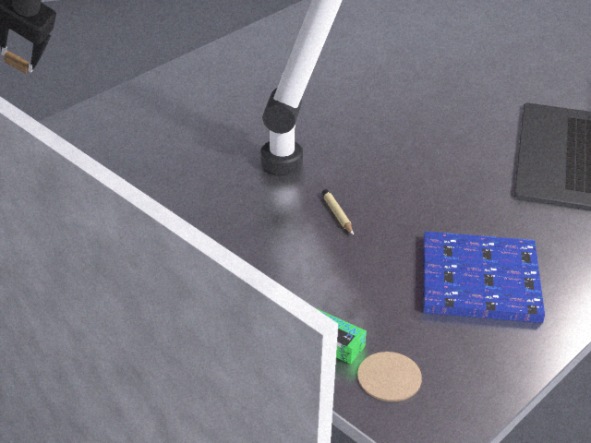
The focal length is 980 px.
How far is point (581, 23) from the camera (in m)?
2.465
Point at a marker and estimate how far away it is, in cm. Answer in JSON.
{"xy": [337, 210], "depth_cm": 183.0}
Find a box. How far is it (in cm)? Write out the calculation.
Location: (482, 277)
Edges: (424, 272), (540, 281)
Apparent size = √((540 − 424)² + (281 − 272)²) = 116 px
Physical size ≈ 19.9 cm
Distance from the camera = focal length × physical size ÷ apparent size = 980 × 19.9 ÷ 116 = 168.1 cm
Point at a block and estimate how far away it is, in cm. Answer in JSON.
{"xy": [16, 62], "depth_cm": 192.4}
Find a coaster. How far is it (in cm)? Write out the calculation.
Location: (390, 377)
Edges: (357, 376), (421, 376)
Apparent size = 421 − 357 = 64 px
Physical size ≈ 10.0 cm
Distance from the camera = focal length × physical size ÷ apparent size = 980 × 10.0 ÷ 64 = 153.1 cm
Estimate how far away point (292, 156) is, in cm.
193.1
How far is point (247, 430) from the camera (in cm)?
106.3
